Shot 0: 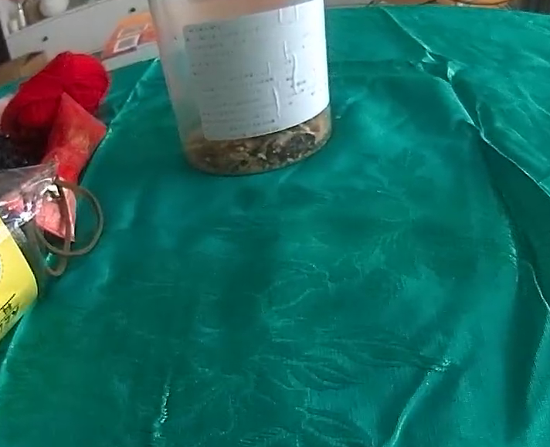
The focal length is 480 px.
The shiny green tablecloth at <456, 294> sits 0.15 m from the camera.
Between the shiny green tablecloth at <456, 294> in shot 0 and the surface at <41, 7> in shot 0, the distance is 3.24 m.
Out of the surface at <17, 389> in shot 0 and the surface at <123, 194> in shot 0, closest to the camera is the surface at <17, 389> in shot 0.
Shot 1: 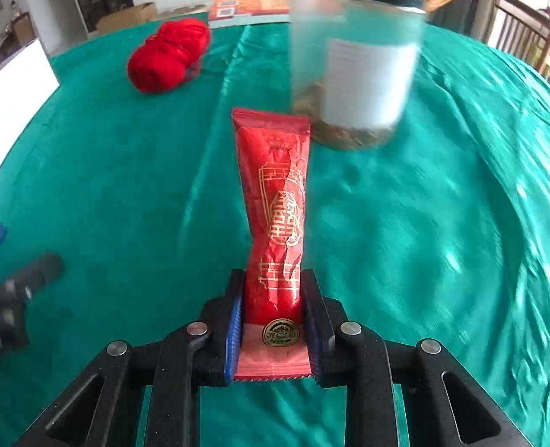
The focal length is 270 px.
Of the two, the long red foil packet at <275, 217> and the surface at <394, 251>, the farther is the surface at <394, 251>.
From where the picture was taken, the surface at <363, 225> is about 0.14 m away.
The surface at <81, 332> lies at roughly 0.11 m from the camera.
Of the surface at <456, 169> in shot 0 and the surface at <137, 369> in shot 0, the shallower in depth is the surface at <137, 369> in shot 0.
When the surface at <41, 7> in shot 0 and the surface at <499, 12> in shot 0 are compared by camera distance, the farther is the surface at <41, 7> in shot 0.
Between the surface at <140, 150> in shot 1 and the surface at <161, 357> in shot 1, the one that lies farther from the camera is the surface at <140, 150> in shot 1.
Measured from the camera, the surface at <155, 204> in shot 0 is 0.22 m away.
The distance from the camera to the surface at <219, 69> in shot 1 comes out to 0.24 m.
